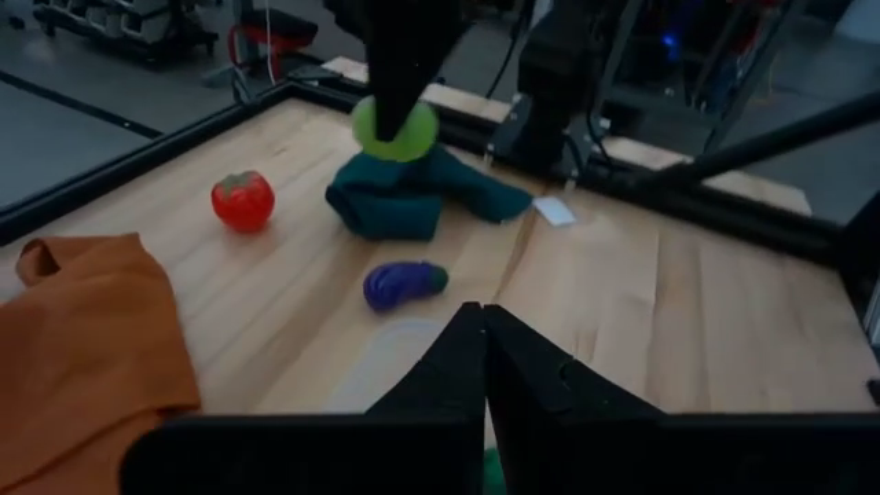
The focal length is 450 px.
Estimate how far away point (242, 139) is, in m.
0.550
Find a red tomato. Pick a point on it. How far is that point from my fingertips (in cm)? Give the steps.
Where the fingertips would meet: pixel (483, 329), depth ≈ 11.0 cm
Red tomato: pixel (244, 201), depth ≈ 39.6 cm
Ahead = object depth − fingertip depth = 39.6 − 11.0 = 28.6 cm
Right of the fingertips ≈ -18.7 cm
Down from the fingertips ≈ -6.4 cm
Distance = √(ahead² + right² + down²) = √(28.6² + (-18.7)² + (-6.4)²) = 34.8 cm
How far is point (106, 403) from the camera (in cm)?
25.4
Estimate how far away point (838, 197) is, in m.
2.385
